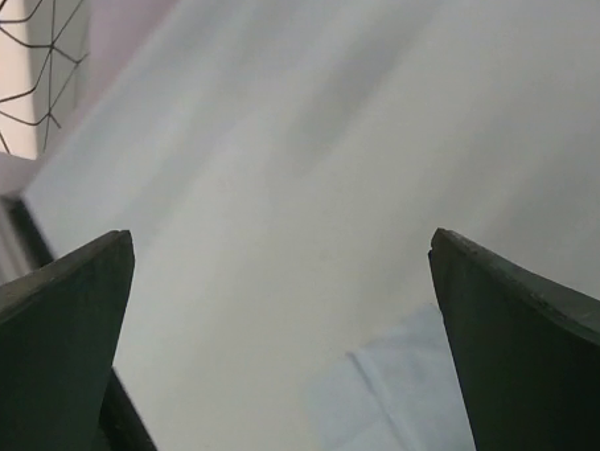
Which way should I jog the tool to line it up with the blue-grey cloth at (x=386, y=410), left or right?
Right!
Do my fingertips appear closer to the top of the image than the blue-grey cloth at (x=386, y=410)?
Yes.
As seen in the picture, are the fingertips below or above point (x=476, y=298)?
The fingertips appear above point (x=476, y=298) in the picture.
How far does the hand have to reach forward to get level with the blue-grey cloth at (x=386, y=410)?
That'd be 0.7 inches.
